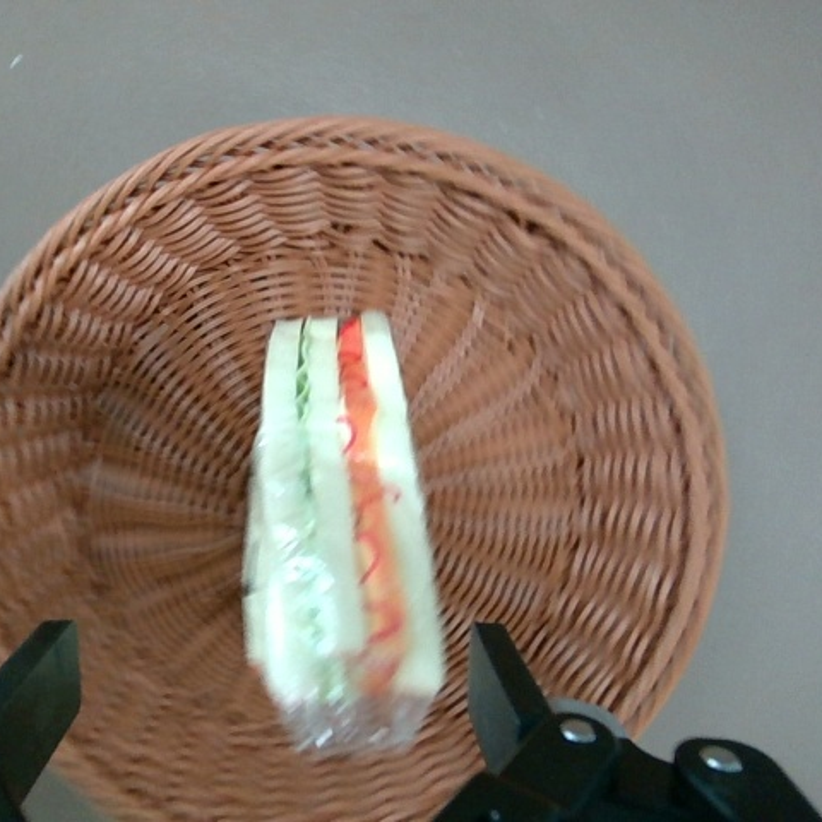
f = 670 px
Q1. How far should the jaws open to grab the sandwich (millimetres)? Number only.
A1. 58

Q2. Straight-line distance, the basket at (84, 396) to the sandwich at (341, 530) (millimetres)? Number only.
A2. 139

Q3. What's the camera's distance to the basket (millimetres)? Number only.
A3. 277

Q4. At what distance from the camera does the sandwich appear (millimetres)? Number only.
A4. 196

